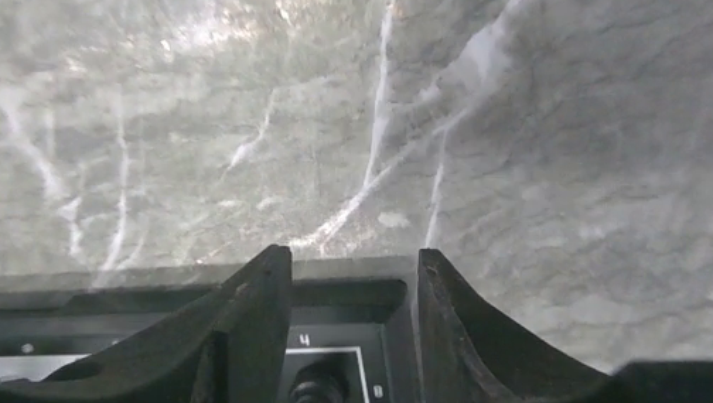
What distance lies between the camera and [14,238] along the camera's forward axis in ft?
0.690

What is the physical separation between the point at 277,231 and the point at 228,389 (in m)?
0.107

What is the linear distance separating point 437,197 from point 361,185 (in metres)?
0.023

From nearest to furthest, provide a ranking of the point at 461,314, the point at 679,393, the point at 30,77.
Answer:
the point at 679,393, the point at 461,314, the point at 30,77

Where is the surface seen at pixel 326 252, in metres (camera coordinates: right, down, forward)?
(-0.009, 0.016, 0.194)

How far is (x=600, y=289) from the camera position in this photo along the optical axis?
18.4cm

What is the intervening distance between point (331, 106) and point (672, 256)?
0.109 m

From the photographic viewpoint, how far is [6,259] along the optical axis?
21.4cm

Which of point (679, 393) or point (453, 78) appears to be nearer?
point (679, 393)

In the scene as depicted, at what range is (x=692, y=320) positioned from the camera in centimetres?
18.3

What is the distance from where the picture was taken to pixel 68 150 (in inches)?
7.64

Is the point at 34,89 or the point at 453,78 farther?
the point at 34,89

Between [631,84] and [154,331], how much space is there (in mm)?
133

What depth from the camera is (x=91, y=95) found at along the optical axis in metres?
0.186

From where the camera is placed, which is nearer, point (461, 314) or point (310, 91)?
point (461, 314)

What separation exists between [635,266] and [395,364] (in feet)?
0.254

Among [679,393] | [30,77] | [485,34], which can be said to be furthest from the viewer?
[30,77]

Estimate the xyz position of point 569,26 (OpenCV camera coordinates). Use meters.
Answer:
(0.056, -0.046, 0.157)

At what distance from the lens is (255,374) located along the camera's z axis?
0.347 ft

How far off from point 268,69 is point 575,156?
90mm

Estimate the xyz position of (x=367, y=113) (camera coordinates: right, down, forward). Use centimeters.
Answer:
(0.3, -2.5, 17.4)

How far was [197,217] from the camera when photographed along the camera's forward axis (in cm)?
19.6

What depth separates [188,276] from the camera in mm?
205
